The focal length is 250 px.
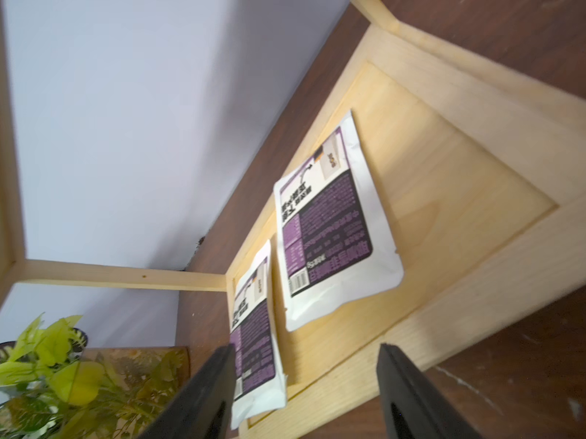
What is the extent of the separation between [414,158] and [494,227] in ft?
0.179

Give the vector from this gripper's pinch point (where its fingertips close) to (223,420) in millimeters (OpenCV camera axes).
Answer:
(-24, 11, -13)

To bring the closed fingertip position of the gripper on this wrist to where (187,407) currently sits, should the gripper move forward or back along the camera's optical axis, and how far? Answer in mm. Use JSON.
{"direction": "back", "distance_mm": 30}

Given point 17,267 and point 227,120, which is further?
point 227,120

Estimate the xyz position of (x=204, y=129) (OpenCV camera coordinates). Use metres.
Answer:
(-0.133, -0.127, 0.372)

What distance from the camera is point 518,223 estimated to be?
99 mm

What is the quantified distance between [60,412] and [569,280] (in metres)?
0.572

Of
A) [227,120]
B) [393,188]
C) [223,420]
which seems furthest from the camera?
[227,120]

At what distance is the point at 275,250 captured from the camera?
0.774 feet

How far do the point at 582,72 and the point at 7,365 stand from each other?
1.976ft

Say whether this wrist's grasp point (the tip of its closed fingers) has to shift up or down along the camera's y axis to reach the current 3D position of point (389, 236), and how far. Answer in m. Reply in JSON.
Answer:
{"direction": "up", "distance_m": 0.042}

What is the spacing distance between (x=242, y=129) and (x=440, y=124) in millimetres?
307

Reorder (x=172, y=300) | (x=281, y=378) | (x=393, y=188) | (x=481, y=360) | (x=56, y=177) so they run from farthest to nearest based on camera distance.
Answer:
(x=172, y=300) > (x=56, y=177) > (x=281, y=378) > (x=393, y=188) > (x=481, y=360)

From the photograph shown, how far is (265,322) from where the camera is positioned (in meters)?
0.208

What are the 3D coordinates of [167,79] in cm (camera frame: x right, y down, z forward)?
(-15.5, -16.2, 30.6)

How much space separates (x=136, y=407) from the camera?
0.413 meters

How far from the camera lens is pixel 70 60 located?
27.6cm

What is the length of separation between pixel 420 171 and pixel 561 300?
77 mm

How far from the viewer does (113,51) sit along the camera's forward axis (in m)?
0.274

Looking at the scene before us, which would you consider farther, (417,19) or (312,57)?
(312,57)

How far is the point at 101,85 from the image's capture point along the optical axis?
30.1 cm

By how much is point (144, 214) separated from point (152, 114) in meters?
0.250

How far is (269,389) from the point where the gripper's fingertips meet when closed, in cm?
11.8

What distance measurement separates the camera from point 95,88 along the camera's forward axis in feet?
0.995

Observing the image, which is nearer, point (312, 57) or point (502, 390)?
point (502, 390)

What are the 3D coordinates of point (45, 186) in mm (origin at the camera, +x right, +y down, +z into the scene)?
(-421, -53, 421)

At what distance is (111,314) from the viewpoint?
632mm
